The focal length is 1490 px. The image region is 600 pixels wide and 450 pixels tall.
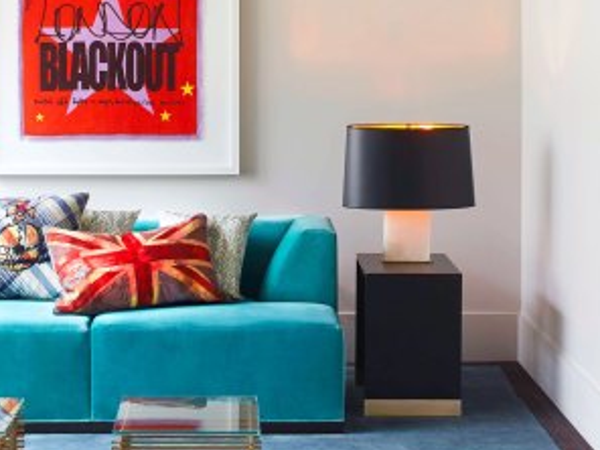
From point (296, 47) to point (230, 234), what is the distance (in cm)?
109

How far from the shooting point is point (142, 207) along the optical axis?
6.52 metres

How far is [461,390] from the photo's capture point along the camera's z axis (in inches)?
232

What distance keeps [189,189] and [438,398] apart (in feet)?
5.07

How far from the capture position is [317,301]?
5.82 m

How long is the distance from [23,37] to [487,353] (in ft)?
8.11

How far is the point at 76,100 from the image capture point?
6.41 m

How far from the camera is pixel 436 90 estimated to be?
260 inches

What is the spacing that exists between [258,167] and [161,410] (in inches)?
95.2

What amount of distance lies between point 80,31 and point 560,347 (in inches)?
94.5

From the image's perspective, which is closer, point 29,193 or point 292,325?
point 292,325

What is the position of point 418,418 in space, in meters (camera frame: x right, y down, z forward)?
(0.44, 0.73, 5.66)

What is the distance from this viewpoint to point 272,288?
5.84 m

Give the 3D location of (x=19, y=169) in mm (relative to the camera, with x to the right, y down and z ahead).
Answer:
(-1220, -244, 6404)

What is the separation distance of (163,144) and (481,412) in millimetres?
1819

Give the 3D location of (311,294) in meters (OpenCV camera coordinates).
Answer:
(0.04, 0.27, 5.81)

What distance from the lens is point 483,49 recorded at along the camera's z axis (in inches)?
260

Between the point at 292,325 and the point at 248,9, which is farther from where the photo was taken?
the point at 248,9

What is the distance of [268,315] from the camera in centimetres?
547

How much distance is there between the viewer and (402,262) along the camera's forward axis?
5937mm

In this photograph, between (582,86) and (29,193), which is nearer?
(582,86)
